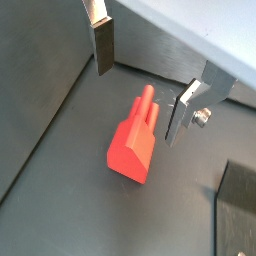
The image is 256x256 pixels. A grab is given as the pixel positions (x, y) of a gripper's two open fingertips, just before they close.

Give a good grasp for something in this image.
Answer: [[106, 137], [159, 162]]

